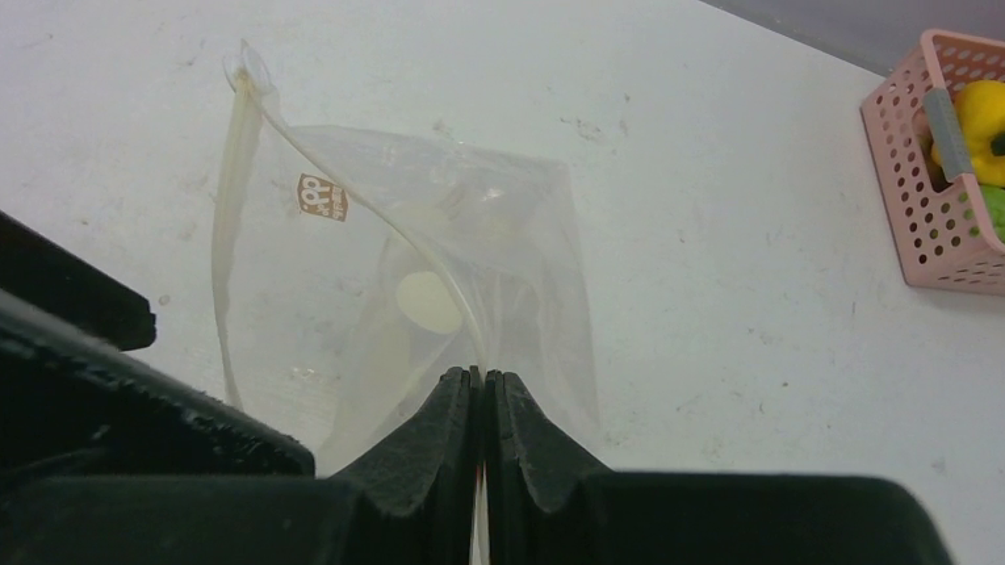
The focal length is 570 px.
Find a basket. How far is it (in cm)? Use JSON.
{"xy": [954, 258], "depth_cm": 43.3}
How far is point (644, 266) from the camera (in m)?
0.435
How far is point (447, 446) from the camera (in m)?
0.093
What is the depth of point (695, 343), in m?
0.420
